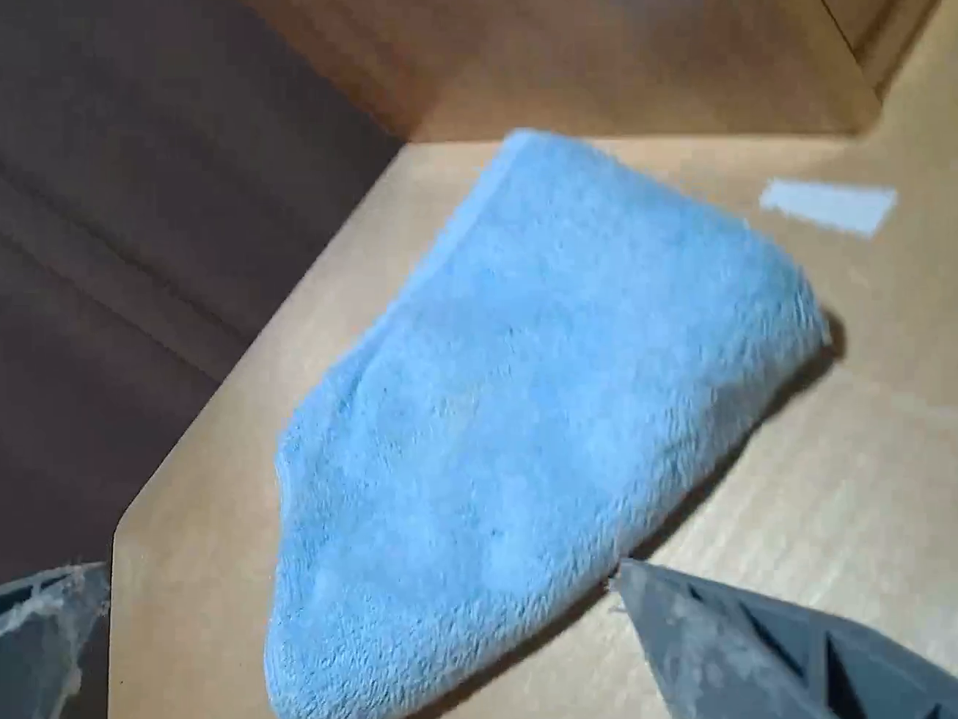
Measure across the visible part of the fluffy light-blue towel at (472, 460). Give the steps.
Actual size ≈ 19.4 cm
Edge pixels: (269, 691), (700, 203)
Apparent size = sqrt((700 - 269)^2 + (691 - 203)^2) = 651 px
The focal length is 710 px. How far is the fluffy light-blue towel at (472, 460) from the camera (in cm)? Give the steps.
Depth = focal length * actual size / apparent size = 710 * 19.4 / 651 = 21.2 cm
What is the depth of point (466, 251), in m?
0.30
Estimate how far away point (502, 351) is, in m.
0.25
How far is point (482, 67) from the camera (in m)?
0.32
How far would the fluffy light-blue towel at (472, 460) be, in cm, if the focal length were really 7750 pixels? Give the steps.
Depth = focal length * actual size / apparent size = 7750 * 19.4 / 651 = 231.0 cm
